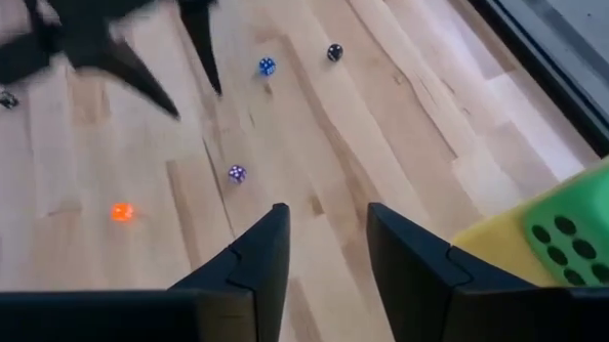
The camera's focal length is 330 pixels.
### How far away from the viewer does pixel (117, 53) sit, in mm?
225mm.

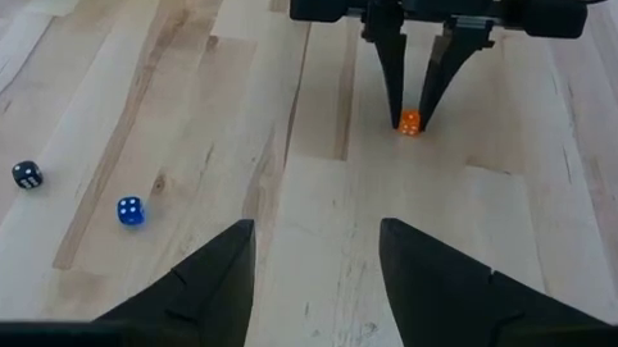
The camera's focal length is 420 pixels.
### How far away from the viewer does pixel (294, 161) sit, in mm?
301mm.

